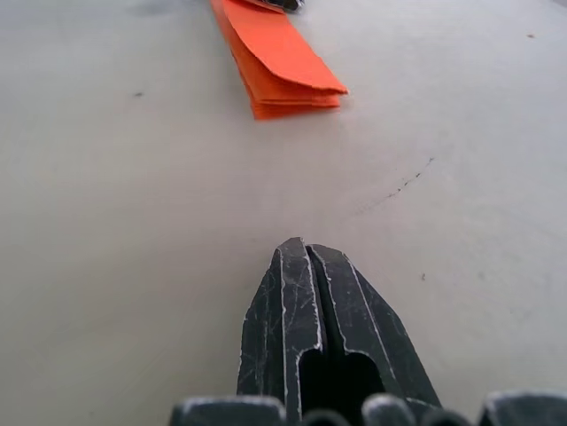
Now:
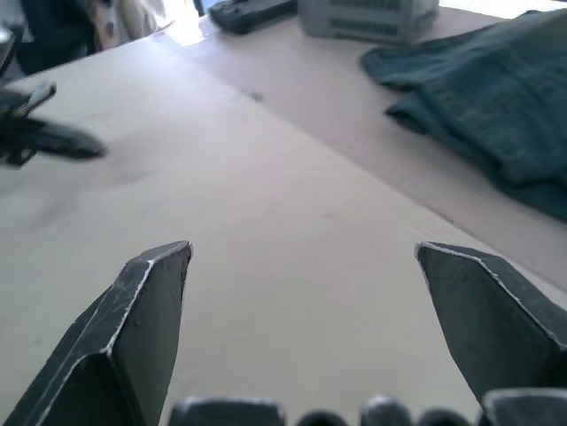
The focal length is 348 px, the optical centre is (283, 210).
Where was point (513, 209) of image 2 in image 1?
out of view
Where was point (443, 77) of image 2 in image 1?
out of view
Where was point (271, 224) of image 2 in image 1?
[453, 30]
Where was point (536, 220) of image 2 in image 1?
out of view
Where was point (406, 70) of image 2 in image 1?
out of view
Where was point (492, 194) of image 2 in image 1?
out of view
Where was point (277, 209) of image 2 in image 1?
[453, 17]
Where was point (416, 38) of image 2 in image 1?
out of view
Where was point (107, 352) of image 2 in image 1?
on the gripper
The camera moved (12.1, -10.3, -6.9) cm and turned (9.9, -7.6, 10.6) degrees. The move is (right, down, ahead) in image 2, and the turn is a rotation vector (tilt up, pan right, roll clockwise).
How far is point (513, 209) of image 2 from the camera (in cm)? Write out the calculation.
In image 1: out of view, so can't triangulate
Depth ~ 26.5 cm
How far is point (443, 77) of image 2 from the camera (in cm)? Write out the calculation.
In image 1: out of view, so can't triangulate
Depth ~ 34.3 cm
